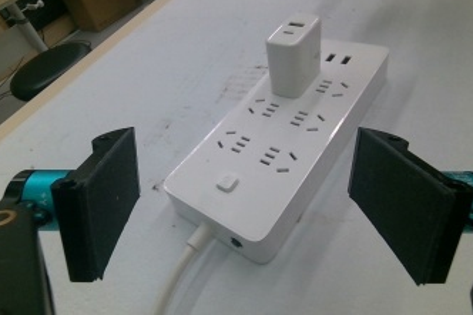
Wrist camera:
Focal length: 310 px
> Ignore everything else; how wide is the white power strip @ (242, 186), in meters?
The white power strip @ (242, 186): about 0.088 m.
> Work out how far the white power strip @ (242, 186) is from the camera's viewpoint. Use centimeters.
The camera is 20.4 cm from the white power strip @ (242, 186).
